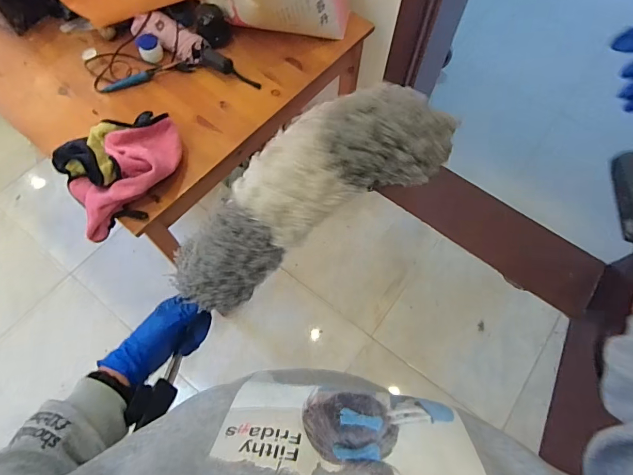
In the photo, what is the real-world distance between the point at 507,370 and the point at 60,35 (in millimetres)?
1554

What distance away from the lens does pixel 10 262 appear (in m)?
1.408

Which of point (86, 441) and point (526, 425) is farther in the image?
point (526, 425)

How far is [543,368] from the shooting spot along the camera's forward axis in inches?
49.13

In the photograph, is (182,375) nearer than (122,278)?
Yes

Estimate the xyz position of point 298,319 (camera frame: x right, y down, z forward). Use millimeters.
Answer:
(-64, 287, 1355)

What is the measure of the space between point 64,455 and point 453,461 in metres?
0.336

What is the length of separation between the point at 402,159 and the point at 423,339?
106.8 centimetres

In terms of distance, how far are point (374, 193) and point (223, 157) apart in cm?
85.8

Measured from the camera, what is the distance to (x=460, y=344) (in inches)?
52.25

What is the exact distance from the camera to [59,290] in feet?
4.441

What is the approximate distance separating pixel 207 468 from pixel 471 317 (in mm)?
1286

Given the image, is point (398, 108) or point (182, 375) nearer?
point (398, 108)

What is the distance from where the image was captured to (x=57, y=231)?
157.9 cm

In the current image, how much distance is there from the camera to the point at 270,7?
77.1 cm

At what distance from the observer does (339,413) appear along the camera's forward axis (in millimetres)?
283

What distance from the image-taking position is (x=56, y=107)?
2.699 feet

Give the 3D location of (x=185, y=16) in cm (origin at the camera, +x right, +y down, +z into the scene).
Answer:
(-30.8, -52.0, 91.0)

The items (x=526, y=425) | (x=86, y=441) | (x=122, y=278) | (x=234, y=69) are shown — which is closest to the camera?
(x=86, y=441)

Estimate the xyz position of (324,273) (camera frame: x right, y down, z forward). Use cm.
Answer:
(2.9, 12.9, 139.0)

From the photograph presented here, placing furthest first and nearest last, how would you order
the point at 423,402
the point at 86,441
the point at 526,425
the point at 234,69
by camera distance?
the point at 526,425 > the point at 234,69 > the point at 86,441 > the point at 423,402

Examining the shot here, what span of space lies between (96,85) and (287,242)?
0.679 m

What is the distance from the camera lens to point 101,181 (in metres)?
0.696
